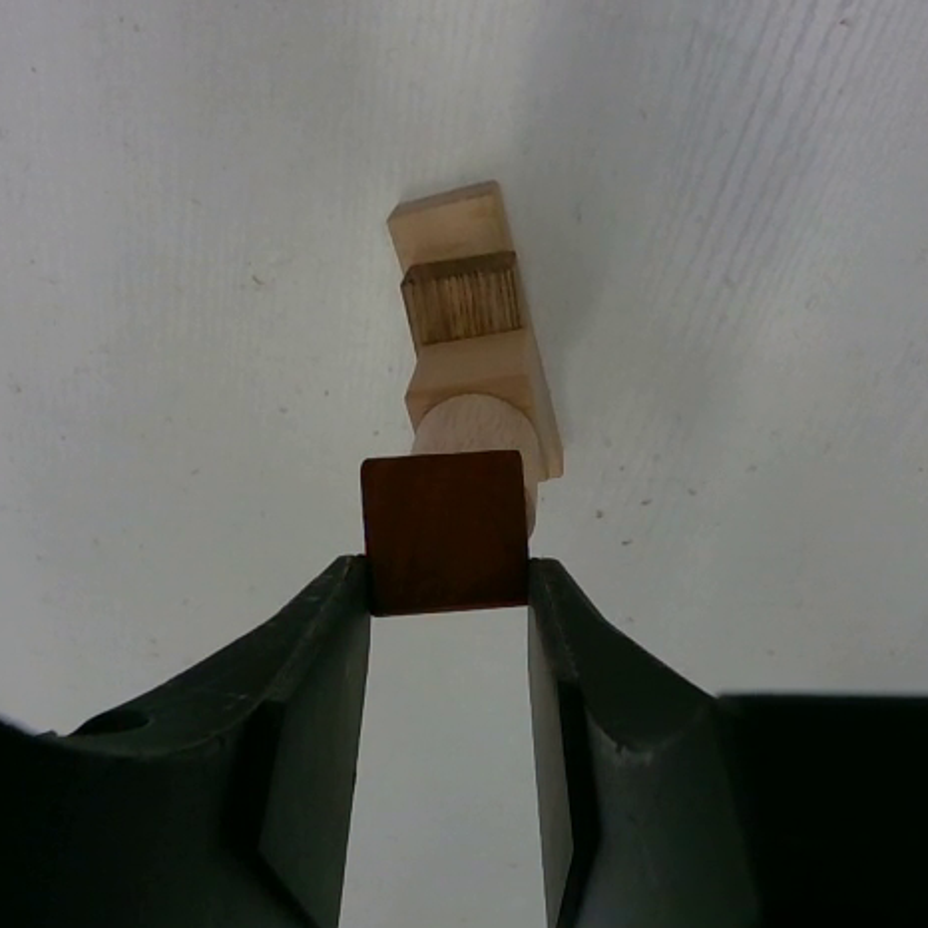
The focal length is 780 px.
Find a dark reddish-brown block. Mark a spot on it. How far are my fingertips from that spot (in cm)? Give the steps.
Where the fingertips would meet: at (441, 612), depth ≈ 14.8 cm
Dark reddish-brown block: at (449, 530), depth ≈ 14.8 cm
Ahead = object depth - fingertip depth = 14.8 - 14.8 = 0.0 cm
Right of the fingertips ≈ 0.1 cm
Down from the fingertips ≈ -1.6 cm
Straight-line distance = √(ahead² + right² + down²) = √(0.0² + 0.1² + (-1.6)²) = 1.6 cm
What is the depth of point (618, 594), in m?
0.296
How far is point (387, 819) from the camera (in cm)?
38.3
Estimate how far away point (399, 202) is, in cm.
22.3
